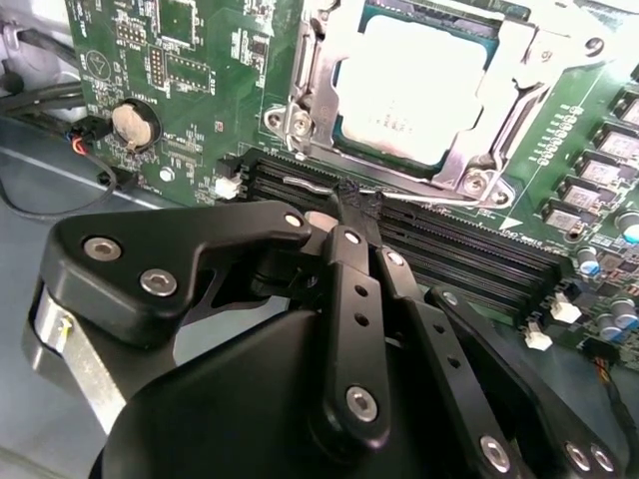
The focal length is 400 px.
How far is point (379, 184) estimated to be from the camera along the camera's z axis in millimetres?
165

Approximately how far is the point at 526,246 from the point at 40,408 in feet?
0.61

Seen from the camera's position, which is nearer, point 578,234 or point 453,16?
point 453,16

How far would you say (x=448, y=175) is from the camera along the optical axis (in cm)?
14.6

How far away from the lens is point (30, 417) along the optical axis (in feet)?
0.41

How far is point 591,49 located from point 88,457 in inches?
7.62

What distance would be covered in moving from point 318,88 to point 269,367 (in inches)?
4.13

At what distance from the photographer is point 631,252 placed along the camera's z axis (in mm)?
149

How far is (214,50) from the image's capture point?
152 mm

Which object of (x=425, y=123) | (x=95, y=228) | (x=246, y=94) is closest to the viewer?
(x=95, y=228)

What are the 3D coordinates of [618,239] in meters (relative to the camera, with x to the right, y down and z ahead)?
(0.113, 0.001, 0.148)

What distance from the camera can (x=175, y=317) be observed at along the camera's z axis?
0.07 m

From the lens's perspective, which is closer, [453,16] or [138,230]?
[138,230]

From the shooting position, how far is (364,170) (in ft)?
0.53

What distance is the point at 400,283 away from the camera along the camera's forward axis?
0.11 meters

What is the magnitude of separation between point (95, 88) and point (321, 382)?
0.18m

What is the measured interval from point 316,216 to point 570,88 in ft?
0.30

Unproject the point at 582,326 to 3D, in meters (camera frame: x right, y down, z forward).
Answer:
(0.119, 0.040, 0.176)

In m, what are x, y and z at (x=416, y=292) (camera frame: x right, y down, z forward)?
(0.029, 0.016, 0.115)

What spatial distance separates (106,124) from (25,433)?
133mm

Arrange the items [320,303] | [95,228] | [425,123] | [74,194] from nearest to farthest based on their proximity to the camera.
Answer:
[95,228]
[320,303]
[425,123]
[74,194]

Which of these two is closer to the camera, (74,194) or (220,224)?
(220,224)

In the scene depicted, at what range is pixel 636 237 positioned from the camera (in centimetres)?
13.6
